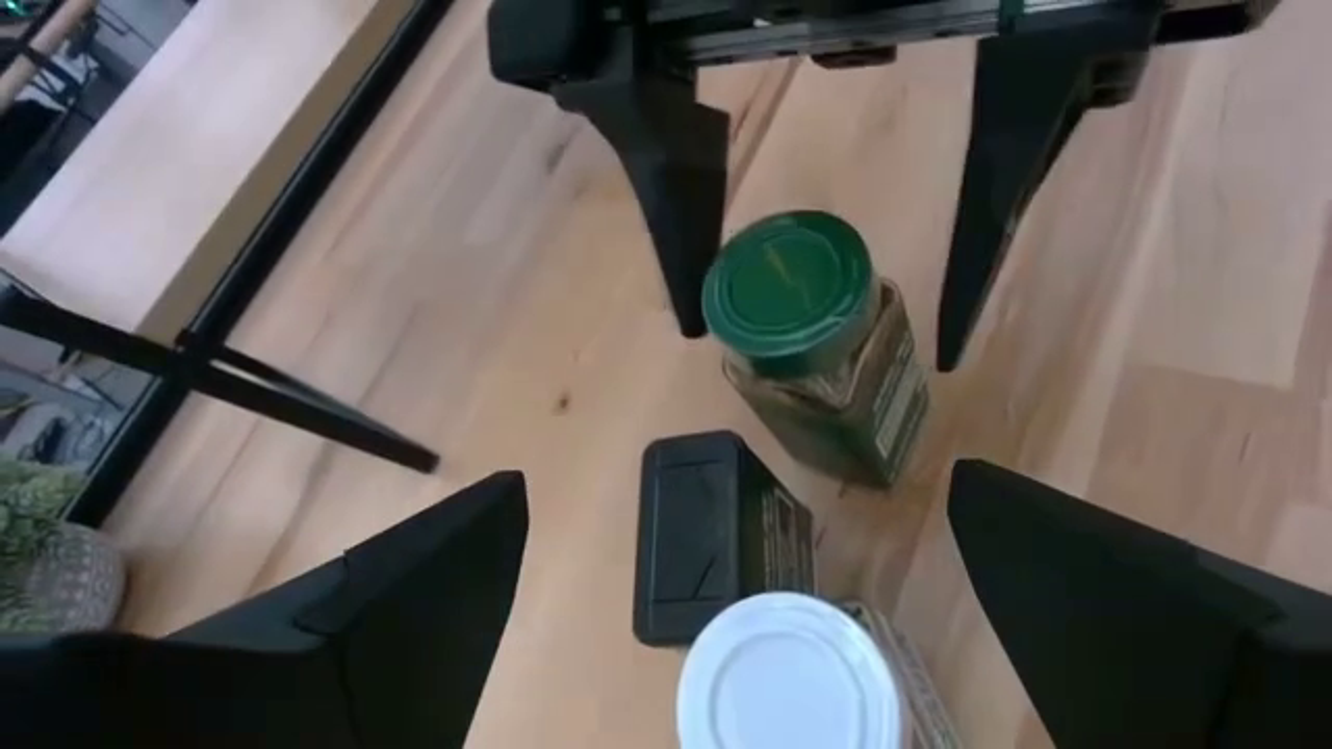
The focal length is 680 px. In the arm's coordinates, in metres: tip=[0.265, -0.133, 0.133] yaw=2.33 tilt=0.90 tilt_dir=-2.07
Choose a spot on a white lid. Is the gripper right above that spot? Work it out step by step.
White lid: pixel (787, 687)
Where the gripper would land: (858, 624)
Gap right in the picture: about -0.001 m
Gap up in the picture: about -0.026 m
Picture right, in the arm's axes = (cos(yaw), sin(yaw)) = (cos(2.33), sin(2.33)) = (-0.688, 0.725)
Picture up, in the arm's axes = (-sin(yaw), cos(yaw)) = (-0.725, -0.688)
Move = gap right * picture right + gap up * picture up = -0.001 * (-0.688, 0.725) + (-0.026) * (-0.725, -0.688) = (0.020, 0.017) m
Goal = tip + move = (0.265, -0.133) + (0.020, 0.017) = (0.285, -0.116) m
Length of the move = sqrt(0.020^2 + 0.017^2) = 0.026 m
Lined up (within 0.02 m)? 0.026 >= 0.02, so no
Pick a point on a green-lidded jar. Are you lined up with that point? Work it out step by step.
Green-lidded jar: pixel (802, 311)
Where the gripper would land: (858, 624)
Gap right in the picture: about 0.008 m (measured parallel to the ground, though from here the point appears left of the landing spot)
Gap up in the picture: about 0.058 m
Picture right, in the arm's axes = (cos(yaw), sin(yaw)) = (cos(2.33), sin(2.33)) = (-0.688, 0.725)
Picture up, in the arm's axes = (-sin(yaw), cos(yaw)) = (-0.725, -0.688)
Move = gap right * picture right + gap up * picture up = 0.008 * (-0.688, 0.725) + 0.058 * (-0.725, -0.688) = (-0.048, -0.034) m
Goal = tip + move = (0.265, -0.133) + (-0.048, -0.034) = (0.217, -0.167) m
Length of the move = sqrt((-0.048)^2 + (-0.034)^2) = 0.059 m
Lined up (within 0.02 m)? 0.059 >= 0.02, so no
